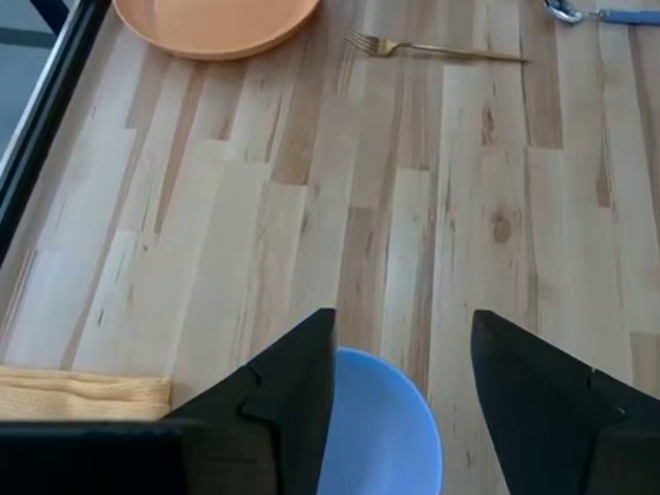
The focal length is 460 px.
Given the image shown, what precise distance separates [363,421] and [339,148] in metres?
0.276

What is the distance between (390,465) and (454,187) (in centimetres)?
27.2

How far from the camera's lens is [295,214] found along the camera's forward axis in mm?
466

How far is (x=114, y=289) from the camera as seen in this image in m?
0.446

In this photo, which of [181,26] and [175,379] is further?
[181,26]

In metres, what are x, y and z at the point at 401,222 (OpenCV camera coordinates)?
(0.072, -0.025, 0.456)

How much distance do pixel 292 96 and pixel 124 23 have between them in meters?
0.234

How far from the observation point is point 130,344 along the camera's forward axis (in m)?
0.424

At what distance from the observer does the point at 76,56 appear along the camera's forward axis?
546 mm

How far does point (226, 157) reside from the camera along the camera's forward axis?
496 millimetres

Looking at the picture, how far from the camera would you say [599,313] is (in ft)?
1.340

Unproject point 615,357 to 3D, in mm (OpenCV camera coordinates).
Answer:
(258, 100, 392)

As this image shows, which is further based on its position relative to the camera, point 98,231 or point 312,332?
point 98,231

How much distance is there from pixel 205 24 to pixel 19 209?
29.4 centimetres

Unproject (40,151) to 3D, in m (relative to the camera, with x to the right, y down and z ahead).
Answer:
(-0.299, -0.100, 0.504)

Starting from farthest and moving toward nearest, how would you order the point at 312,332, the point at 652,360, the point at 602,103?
the point at 602,103
the point at 652,360
the point at 312,332

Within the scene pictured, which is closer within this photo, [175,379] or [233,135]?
[175,379]

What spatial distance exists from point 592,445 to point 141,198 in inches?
19.13

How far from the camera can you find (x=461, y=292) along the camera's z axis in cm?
42.4

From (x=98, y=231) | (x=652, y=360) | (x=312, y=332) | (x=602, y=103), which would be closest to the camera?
(x=312, y=332)

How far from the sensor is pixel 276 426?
0.199ft

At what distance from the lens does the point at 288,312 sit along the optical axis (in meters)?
0.427

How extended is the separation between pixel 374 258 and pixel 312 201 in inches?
3.46
